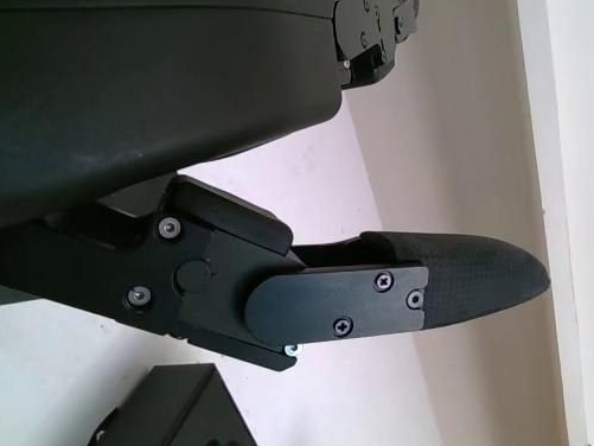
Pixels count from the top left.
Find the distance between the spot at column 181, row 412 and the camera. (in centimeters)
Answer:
Approximately 19.4 cm
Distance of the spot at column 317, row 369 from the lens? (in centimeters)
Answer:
Approximately 39.0 cm
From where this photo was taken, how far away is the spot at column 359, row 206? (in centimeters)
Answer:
Approximately 51.0 cm
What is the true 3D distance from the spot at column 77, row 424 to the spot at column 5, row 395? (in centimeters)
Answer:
Approximately 3.5 cm
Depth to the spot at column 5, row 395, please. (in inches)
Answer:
Approximately 6.5 in
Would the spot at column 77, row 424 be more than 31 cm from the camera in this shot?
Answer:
No
